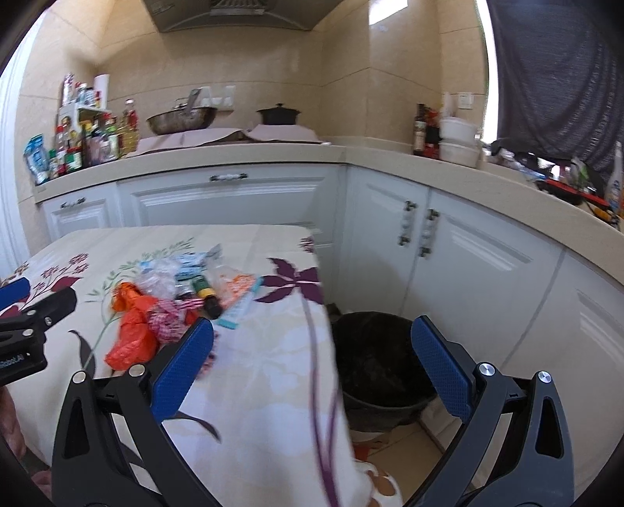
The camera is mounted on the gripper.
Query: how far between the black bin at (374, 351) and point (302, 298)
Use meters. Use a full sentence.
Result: The actual distance between the black bin at (374, 351) and point (302, 298) is close to 0.349 m.
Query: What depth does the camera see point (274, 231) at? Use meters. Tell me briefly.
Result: The camera sees point (274, 231) at a depth of 0.494 m.
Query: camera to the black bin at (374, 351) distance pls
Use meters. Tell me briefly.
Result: The depth of the black bin at (374, 351) is 0.537 m.
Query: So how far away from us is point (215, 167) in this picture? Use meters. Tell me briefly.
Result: Looking through the camera, point (215, 167) is about 0.667 m away.
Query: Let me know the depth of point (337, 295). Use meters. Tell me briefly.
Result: Measured from the camera, point (337, 295) is 1.052 m away.
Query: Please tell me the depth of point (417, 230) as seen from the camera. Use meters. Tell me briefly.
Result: Point (417, 230) sits 0.558 m from the camera.
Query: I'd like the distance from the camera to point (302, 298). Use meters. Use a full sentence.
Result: The distance between the camera and point (302, 298) comes out to 0.292 m.
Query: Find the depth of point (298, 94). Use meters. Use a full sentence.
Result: Seen from the camera, point (298, 94) lies at a depth of 1.135 m.
